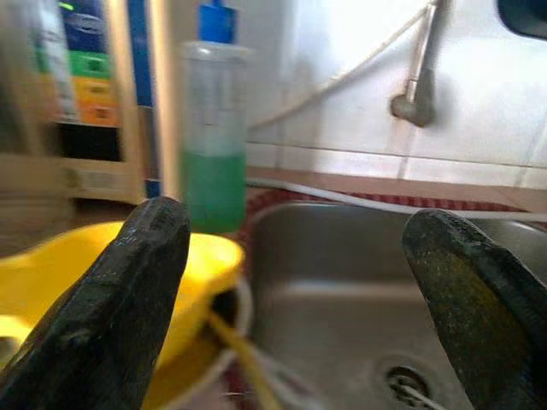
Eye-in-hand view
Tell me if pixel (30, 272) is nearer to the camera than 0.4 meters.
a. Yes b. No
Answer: a.
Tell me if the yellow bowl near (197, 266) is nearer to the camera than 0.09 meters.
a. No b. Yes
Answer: a.
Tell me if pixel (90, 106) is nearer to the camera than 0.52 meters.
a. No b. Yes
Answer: b.
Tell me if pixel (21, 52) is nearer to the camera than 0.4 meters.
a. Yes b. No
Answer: a.
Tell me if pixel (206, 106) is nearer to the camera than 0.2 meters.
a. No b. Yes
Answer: a.
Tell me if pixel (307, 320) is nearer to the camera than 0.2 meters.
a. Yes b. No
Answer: b.
